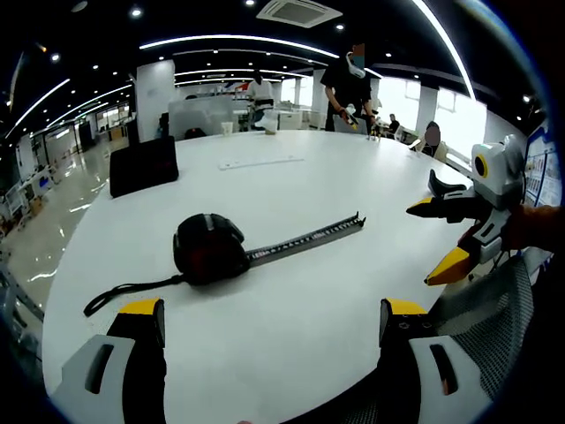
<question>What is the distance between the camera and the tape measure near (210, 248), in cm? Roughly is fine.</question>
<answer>19cm</answer>
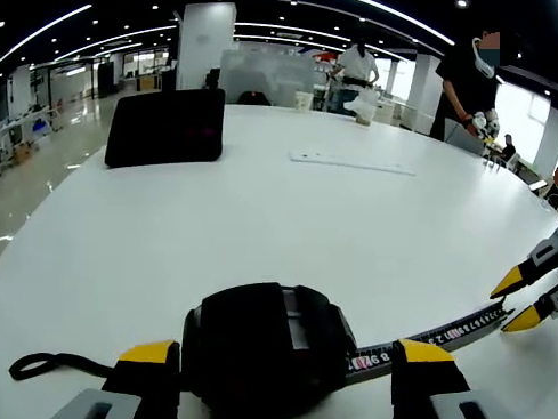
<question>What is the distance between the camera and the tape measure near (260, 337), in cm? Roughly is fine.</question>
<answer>8cm</answer>
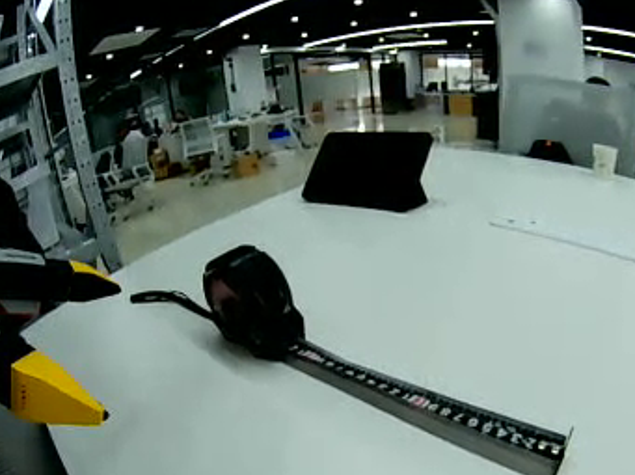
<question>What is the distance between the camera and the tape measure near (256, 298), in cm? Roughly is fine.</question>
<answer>30cm</answer>
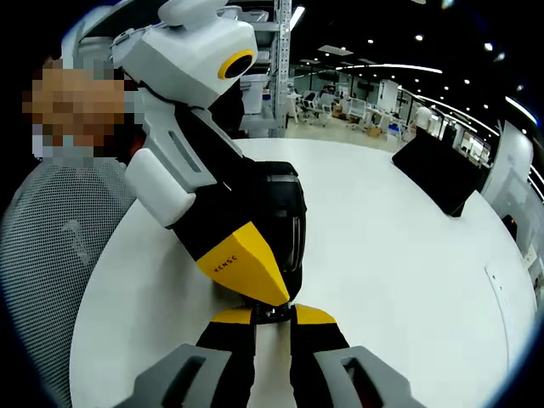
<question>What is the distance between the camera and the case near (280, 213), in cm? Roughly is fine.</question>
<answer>9cm</answer>
